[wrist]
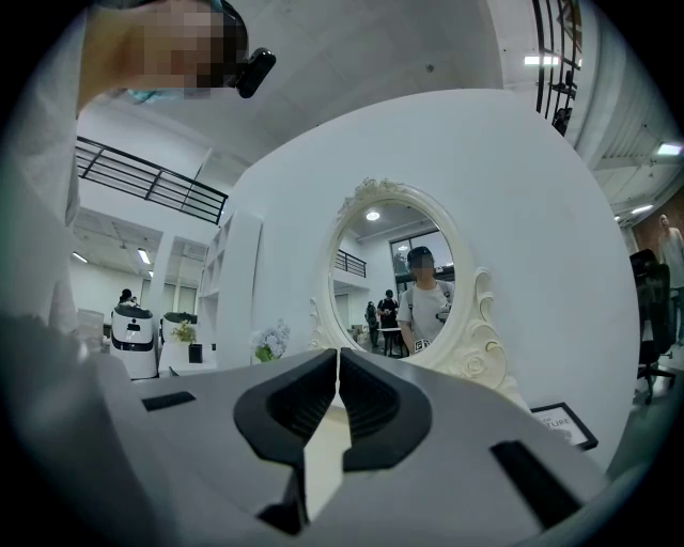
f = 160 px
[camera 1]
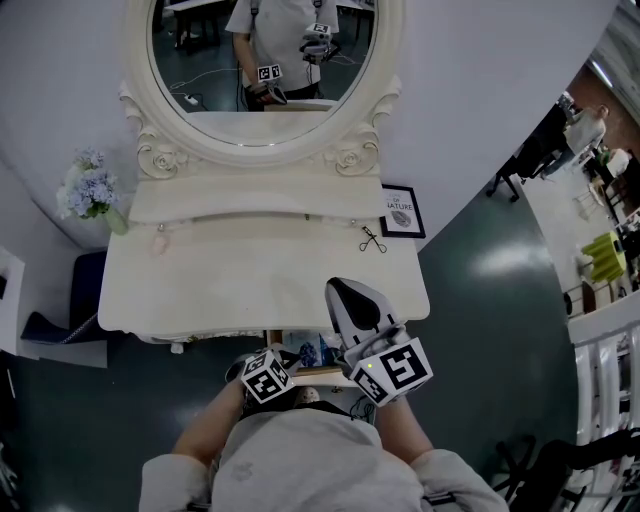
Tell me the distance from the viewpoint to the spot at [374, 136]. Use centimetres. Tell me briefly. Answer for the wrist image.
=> Looks like 68.9 centimetres.
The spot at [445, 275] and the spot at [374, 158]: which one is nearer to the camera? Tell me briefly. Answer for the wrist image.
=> The spot at [445, 275].
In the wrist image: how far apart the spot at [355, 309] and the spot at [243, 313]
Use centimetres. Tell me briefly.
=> roughly 90.6 centimetres
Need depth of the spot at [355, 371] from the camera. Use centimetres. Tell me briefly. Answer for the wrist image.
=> Around 8.4 centimetres.
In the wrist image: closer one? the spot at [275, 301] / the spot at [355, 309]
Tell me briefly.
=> Should be the spot at [355, 309].
